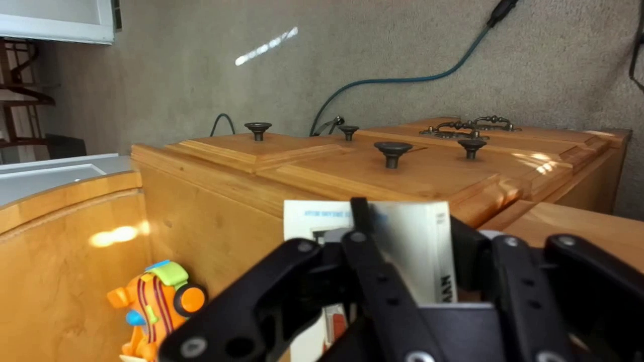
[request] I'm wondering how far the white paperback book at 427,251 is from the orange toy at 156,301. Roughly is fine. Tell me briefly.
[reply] roughly 28 centimeters
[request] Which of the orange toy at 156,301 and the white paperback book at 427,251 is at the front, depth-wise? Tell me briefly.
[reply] The white paperback book, by the look of it.
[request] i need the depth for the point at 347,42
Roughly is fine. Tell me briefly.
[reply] Approximately 114 centimeters.
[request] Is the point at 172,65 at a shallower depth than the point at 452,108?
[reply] no
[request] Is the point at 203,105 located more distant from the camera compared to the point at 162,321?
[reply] yes
